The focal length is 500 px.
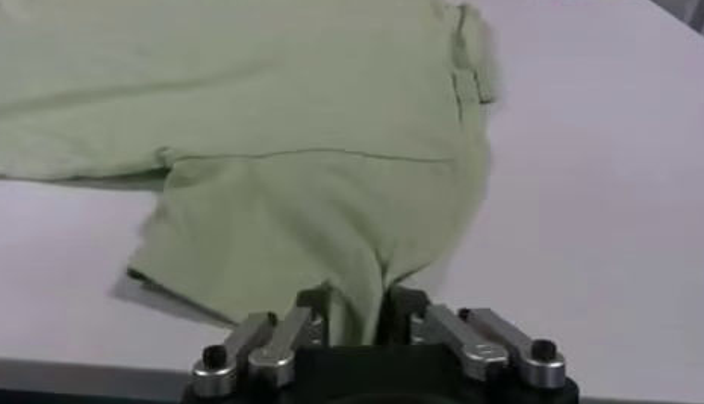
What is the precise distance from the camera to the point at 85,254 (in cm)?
26.7

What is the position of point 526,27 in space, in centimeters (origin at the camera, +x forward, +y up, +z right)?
(52.7, 18.4, 18.4)

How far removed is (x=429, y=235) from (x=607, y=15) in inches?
17.37

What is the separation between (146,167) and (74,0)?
36.8 centimetres

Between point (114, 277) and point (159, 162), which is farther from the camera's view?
point (159, 162)

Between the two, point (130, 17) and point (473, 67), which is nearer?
point (473, 67)

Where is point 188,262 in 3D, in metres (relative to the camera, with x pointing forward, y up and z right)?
(0.253, -0.030, -0.083)

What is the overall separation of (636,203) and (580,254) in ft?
0.220

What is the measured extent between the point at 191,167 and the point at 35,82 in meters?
0.201

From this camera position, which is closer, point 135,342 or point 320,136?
point 135,342

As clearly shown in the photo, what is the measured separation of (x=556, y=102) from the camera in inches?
15.85

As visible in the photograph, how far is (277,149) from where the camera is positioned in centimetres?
33.4

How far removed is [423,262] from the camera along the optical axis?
0.262m

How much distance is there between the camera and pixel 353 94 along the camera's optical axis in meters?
0.398

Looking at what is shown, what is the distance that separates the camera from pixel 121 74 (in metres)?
0.414

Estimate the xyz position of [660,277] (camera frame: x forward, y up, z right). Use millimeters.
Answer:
(259, -39, 160)

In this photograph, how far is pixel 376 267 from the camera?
250mm

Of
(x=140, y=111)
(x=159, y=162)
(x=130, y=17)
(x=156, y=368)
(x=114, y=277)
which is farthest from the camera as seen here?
(x=130, y=17)

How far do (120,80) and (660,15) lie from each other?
0.580 m

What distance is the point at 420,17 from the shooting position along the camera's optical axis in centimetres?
53.2

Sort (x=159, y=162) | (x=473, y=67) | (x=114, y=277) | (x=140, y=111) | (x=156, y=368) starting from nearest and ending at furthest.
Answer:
(x=156, y=368) < (x=114, y=277) < (x=159, y=162) < (x=140, y=111) < (x=473, y=67)

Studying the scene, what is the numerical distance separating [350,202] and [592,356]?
14.2cm

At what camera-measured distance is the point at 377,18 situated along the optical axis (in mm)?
528
